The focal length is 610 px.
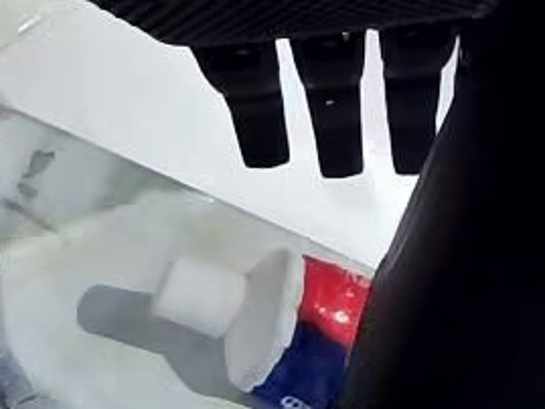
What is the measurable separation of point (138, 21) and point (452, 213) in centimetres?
4.4

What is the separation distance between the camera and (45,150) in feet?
0.70

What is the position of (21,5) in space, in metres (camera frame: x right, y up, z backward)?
(-0.091, 0.075, -0.254)

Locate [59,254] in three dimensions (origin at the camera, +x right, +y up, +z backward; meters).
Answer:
(-0.059, -0.014, -0.193)

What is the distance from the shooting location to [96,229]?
199mm

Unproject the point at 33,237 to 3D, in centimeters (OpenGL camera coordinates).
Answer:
(-6.6, -1.0, -19.4)

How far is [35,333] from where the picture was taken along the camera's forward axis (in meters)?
0.18

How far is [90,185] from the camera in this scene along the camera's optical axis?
209 mm

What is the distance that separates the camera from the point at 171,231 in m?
0.20

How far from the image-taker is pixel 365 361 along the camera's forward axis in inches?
3.00

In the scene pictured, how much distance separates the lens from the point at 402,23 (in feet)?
0.27

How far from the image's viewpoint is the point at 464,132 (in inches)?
2.28

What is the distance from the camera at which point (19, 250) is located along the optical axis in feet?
0.63
